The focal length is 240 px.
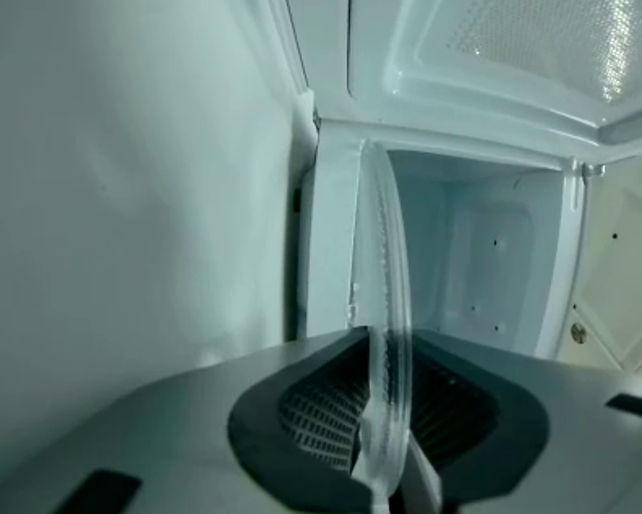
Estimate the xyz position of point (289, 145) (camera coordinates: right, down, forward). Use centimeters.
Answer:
(-2.4, -7.5, 15.7)

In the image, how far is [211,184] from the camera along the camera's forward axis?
8.2 centimetres

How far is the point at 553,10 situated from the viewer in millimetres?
30

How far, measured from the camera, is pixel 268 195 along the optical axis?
0.14 meters

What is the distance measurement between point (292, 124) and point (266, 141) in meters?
0.05

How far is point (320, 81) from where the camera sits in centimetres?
9.6

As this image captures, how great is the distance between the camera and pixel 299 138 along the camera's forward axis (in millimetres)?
174

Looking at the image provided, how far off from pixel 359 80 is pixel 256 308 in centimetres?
12.7

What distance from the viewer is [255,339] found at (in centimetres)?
15.2

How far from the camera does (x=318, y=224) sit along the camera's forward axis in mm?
158

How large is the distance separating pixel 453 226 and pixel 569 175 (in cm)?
23.8

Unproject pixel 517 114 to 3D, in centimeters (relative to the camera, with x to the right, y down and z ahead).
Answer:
(10.1, -7.3, 8.5)

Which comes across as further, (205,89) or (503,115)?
(503,115)

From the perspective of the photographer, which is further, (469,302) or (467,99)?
(469,302)

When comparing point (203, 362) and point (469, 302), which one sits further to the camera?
point (469, 302)

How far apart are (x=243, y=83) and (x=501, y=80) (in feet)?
0.38

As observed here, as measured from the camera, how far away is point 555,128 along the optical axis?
0.08m

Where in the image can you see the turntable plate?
[385,278]
